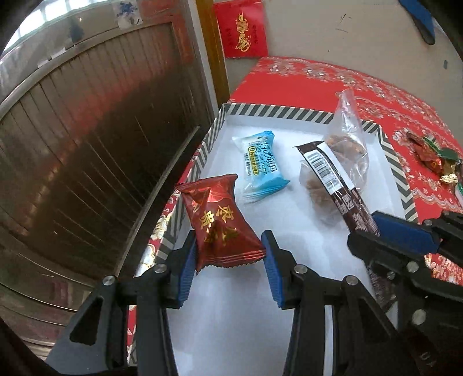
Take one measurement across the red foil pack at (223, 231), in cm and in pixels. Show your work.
Actual size ≈ 6.1 cm
Opposite edges: (210, 177), (232, 266)
Apparent size = √((232 − 210)² + (266 − 177)²) = 92 px
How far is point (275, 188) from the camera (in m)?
0.163
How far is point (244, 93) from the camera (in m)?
0.309
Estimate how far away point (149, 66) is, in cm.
32.4
